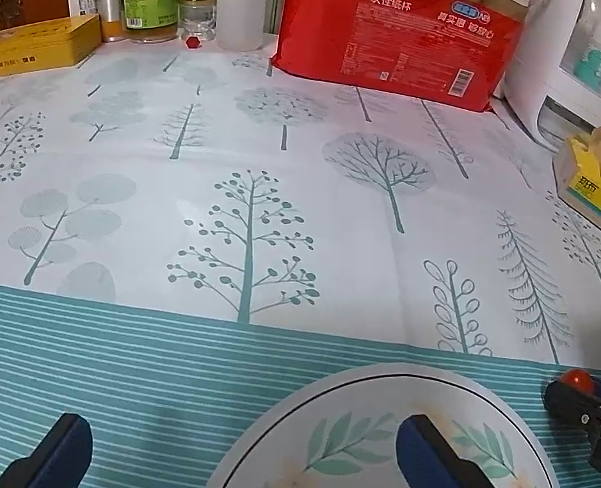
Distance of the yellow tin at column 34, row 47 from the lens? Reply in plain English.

The distance from the camera to the yellow tin at column 34, row 47 comes out to 36.8 cm.

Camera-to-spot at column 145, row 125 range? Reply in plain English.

In this image, the depth of the spot at column 145, row 125 is roughly 30.4 cm.

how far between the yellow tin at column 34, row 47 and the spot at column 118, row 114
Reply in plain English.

The spot at column 118, row 114 lies at a distance from the yellow tin at column 34, row 47 of about 22.1 cm.

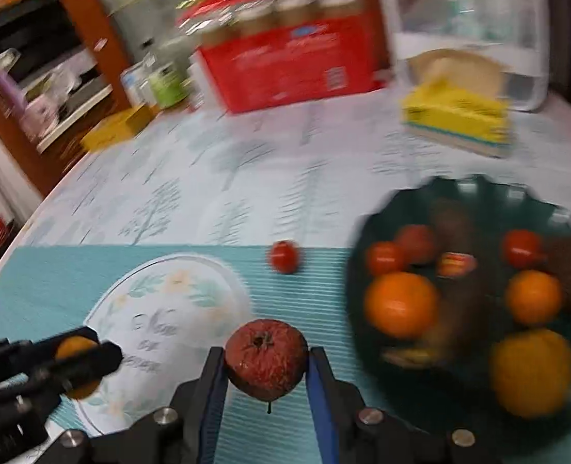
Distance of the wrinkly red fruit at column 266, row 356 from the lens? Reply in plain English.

The distance from the camera to the wrinkly red fruit at column 266, row 356 comes out to 10.4 cm.

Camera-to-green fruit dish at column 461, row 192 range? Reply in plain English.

In this image, the depth of the green fruit dish at column 461, row 192 is roughly 25.9 cm.

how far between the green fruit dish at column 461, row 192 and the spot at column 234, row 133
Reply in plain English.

The spot at column 234, row 133 lies at a distance from the green fruit dish at column 461, row 192 of about 35.9 cm.

